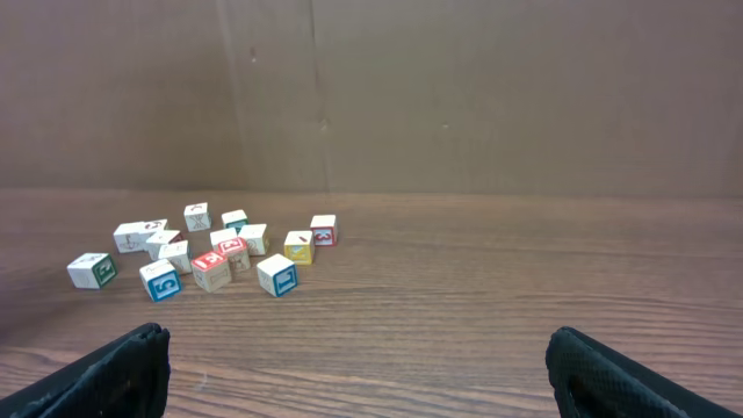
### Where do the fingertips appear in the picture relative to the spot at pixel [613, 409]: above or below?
Above.

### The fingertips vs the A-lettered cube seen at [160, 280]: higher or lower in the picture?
Lower.

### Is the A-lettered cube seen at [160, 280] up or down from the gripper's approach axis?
down

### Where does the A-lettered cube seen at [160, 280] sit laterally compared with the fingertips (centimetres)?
left: 22.5

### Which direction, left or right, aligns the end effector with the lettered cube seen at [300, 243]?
left

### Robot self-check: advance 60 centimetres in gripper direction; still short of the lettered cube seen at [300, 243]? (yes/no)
No.

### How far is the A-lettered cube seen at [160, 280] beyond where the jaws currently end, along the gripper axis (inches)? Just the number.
10.2

